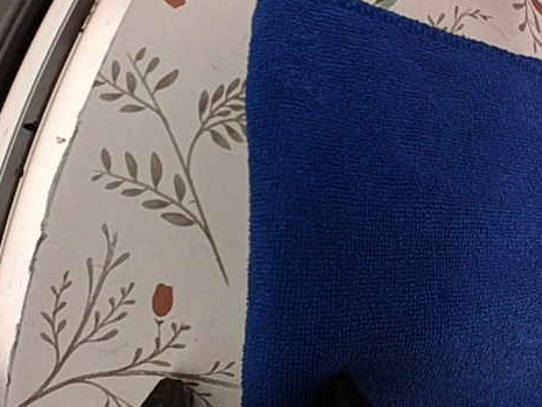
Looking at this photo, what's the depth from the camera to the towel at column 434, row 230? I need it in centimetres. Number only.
10.2
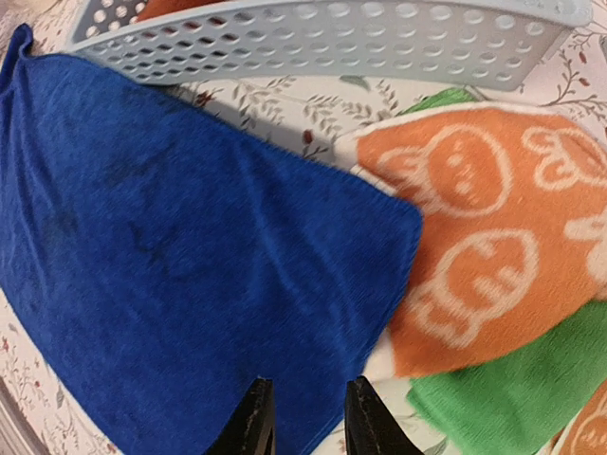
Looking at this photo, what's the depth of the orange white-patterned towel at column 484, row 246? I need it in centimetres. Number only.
11.8
